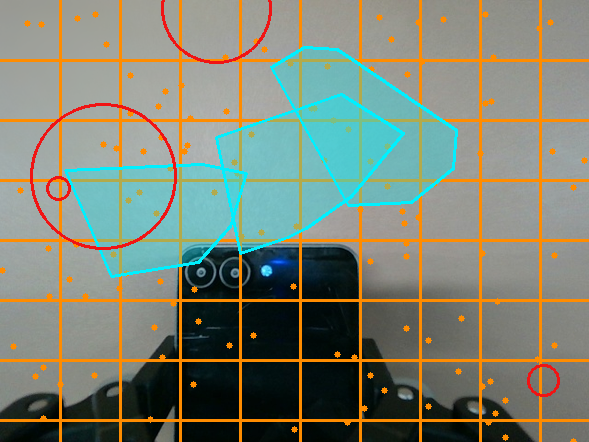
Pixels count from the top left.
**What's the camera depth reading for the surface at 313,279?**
5.5 inches

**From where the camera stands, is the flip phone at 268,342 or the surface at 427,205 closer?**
The flip phone at 268,342

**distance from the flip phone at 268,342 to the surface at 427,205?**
4.2 inches

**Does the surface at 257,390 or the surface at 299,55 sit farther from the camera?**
The surface at 299,55

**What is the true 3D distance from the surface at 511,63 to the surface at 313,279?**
6.3 inches

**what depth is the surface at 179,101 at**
7.4 inches

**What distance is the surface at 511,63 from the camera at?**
7.5 inches

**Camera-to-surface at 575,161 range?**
7.4 inches

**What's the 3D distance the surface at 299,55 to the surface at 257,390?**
6.5 inches

